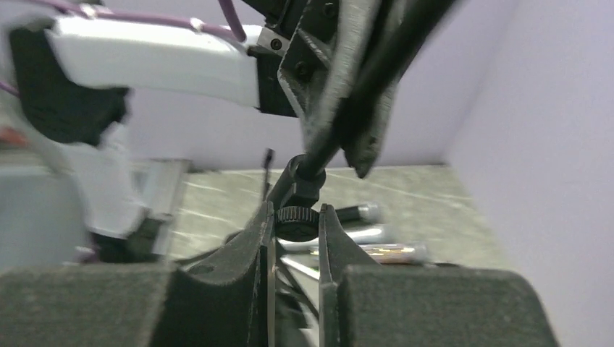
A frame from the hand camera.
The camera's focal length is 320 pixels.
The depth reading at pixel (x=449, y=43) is 67.0 cm.
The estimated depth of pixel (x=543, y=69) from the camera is 57.9 cm.
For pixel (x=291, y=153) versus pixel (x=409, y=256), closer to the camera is pixel (x=409, y=256).
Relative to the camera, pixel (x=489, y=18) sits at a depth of 64.1 cm.
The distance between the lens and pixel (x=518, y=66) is 63.7 cm.
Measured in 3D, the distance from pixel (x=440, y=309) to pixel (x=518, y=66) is 76.6 cm.
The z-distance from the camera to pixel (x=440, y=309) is 3.1 cm.
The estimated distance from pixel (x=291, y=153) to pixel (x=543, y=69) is 56.6 cm.
